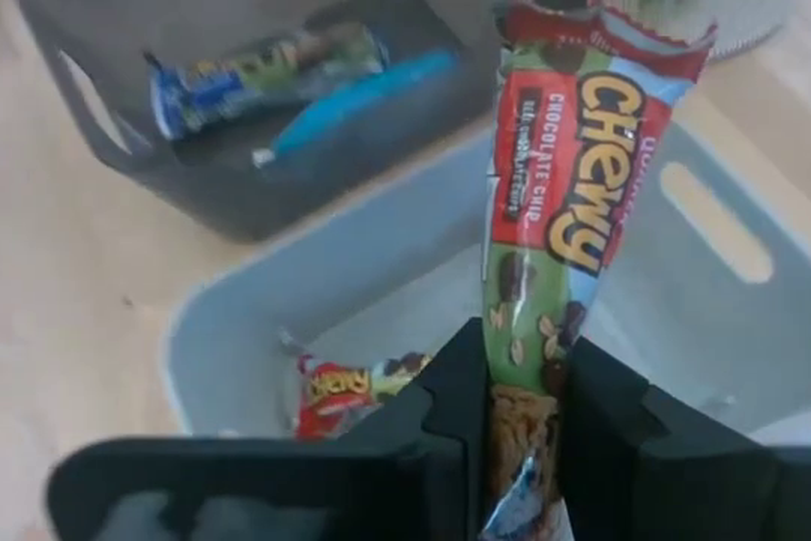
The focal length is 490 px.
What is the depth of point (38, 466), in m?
0.205
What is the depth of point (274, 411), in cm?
20.1
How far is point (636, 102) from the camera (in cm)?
8.1
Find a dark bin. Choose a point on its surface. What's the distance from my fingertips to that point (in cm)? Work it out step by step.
Where the fingertips would meet: pixel (514, 354), depth: about 10.9 cm
Dark bin: pixel (244, 200), depth: about 21.1 cm
Forward = object depth - fingertip depth = 21.1 - 10.9 = 10.2 cm
Right of the fingertips: about -10.8 cm
Down from the fingertips: about -4.9 cm
Straight-line distance = sqrt(forward^2 + right^2 + down^2) = sqrt(10.2^2 + (-10.8)^2 + (-4.9)^2) = 15.6 cm
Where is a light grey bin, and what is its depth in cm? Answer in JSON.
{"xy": [754, 347], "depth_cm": 19.7}
